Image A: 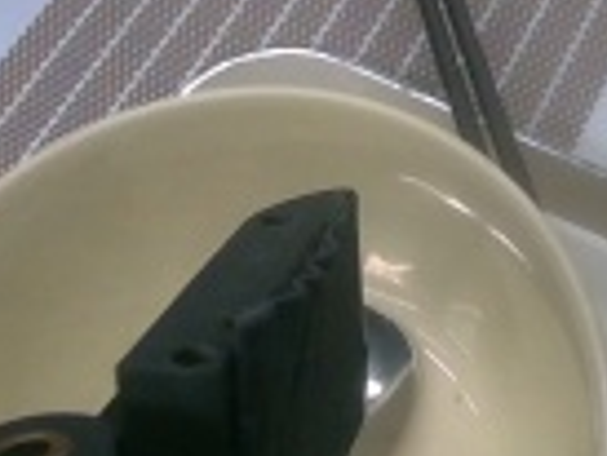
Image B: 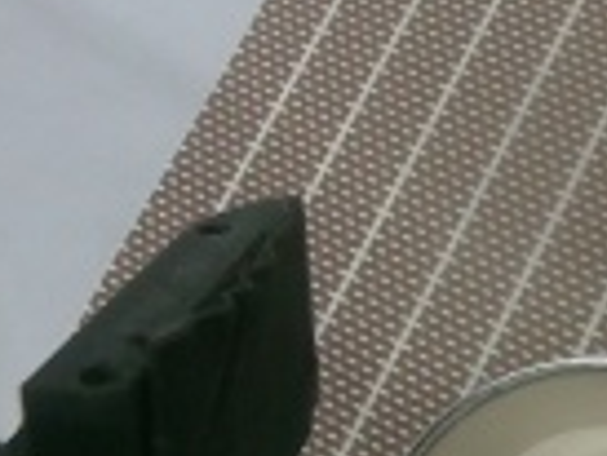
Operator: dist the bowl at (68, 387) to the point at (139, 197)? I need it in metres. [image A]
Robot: 0.040m
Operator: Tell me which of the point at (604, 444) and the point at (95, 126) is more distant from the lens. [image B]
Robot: The point at (95, 126)
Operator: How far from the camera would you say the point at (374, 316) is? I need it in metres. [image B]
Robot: 0.155m
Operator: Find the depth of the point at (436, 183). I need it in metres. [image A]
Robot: 0.174m
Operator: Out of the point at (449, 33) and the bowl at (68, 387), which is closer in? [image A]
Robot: The bowl at (68, 387)
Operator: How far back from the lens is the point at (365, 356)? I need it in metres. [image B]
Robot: 0.154m
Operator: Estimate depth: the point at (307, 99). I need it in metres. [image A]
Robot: 0.172m
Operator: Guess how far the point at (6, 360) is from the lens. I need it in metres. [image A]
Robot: 0.189m
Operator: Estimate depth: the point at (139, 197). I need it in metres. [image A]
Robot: 0.189m
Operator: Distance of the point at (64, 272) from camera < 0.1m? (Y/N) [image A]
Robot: N
